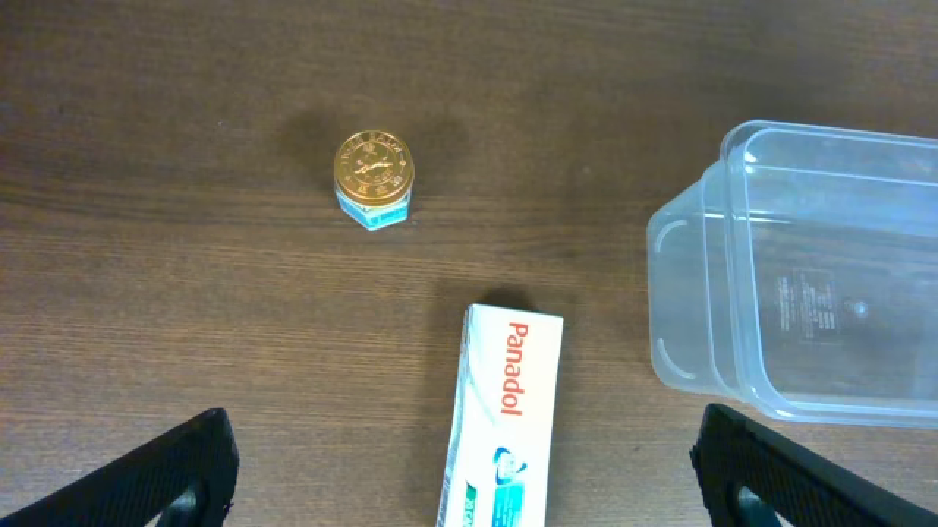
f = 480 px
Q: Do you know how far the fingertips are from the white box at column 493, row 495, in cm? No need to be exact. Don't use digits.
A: Sixteen centimetres
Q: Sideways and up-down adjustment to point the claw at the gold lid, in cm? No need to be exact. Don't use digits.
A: Left by five centimetres; up by two centimetres
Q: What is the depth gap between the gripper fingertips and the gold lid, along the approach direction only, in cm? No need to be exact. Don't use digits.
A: Seventeen centimetres
